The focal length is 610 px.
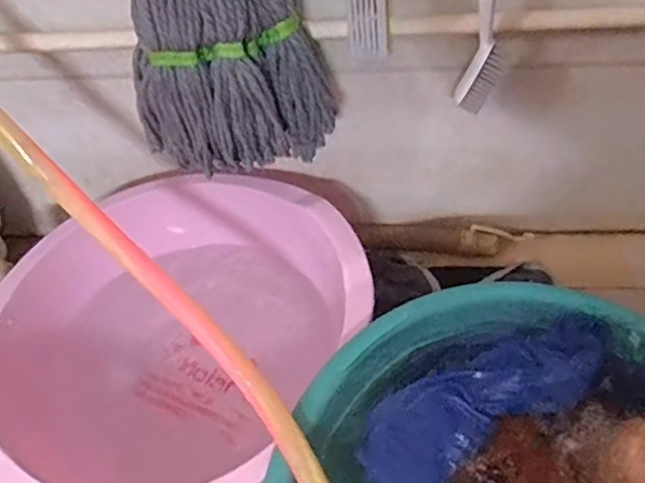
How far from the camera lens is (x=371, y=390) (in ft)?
1.804

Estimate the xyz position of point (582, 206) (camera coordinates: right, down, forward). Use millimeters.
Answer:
(365, -49, 823)

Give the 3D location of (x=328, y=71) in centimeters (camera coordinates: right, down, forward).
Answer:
(0.9, -19.4, 67.8)

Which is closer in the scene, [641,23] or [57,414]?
[641,23]

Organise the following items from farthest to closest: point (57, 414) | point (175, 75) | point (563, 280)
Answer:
point (563, 280) > point (57, 414) > point (175, 75)

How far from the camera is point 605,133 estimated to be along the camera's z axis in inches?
28.64

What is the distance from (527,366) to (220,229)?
0.420 meters

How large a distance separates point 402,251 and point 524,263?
166mm

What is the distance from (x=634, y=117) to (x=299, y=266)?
0.453 meters

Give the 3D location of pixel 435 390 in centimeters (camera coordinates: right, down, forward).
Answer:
(10.0, 12.8, 53.9)

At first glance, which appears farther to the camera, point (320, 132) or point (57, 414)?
point (57, 414)

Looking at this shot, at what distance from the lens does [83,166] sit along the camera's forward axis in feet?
2.695

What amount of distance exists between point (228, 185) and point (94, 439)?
1.005 feet

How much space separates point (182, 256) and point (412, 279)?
0.309 metres

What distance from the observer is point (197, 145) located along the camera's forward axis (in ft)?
1.969

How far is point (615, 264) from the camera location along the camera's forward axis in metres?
0.819

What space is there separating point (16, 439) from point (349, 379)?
37.4 cm

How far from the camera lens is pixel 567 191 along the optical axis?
803mm

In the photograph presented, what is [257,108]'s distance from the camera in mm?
565

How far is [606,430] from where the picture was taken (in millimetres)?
495

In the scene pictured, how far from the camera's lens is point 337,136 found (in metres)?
0.749

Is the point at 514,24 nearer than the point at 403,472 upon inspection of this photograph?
No

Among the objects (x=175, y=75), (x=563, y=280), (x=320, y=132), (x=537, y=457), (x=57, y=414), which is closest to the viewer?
(x=537, y=457)
